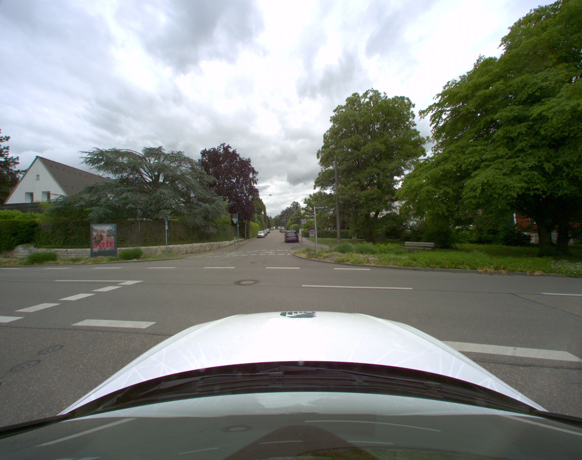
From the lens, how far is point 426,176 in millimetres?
12732

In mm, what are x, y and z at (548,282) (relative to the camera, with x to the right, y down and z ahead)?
(7753, 1625, 6660)

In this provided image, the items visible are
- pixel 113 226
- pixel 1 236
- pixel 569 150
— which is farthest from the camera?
pixel 1 236

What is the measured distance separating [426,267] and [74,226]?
24905mm

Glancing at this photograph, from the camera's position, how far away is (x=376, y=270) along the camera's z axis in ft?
28.9

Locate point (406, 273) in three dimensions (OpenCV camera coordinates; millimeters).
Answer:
(4228, 1669, 8294)

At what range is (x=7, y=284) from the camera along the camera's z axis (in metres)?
7.55

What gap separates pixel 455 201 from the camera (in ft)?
45.1

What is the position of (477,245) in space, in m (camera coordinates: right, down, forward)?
(19.03, 1.78, 22.75)

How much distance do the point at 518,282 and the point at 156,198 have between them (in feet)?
73.6

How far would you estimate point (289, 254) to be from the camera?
1578 centimetres

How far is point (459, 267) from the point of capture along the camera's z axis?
28.6 feet

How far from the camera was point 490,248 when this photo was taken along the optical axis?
19979 millimetres

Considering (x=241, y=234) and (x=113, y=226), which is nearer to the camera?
(x=113, y=226)

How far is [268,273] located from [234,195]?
30.9m

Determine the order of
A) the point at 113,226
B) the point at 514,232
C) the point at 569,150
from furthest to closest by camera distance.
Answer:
1. the point at 514,232
2. the point at 113,226
3. the point at 569,150

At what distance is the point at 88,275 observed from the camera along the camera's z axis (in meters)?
8.79

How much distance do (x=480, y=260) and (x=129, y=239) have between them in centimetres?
2422

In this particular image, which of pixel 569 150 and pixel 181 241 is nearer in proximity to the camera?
pixel 569 150

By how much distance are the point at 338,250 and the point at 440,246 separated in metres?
13.3

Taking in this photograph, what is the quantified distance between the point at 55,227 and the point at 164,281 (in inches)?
712

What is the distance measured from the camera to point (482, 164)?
10.8 metres

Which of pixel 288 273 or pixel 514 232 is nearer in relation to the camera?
pixel 288 273
